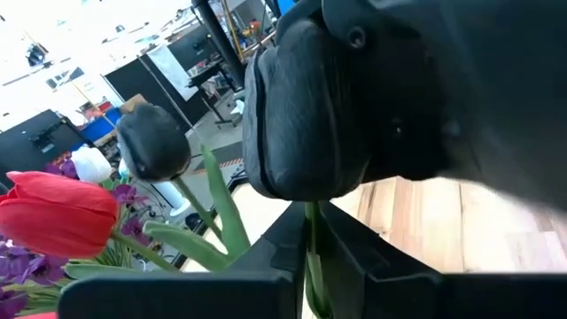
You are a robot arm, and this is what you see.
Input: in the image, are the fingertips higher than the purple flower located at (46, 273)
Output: Yes.
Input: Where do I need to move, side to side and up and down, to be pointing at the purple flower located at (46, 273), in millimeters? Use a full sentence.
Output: Aiming the tool tip at the purple flower located at (46, 273) without moving forward requires 198 mm to the left and 103 mm down.
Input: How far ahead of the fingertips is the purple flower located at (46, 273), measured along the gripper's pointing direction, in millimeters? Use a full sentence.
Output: Counting only the direction the gripper points, the purple flower located at (46, 273) is ahead of the jaw tips by 82 mm.
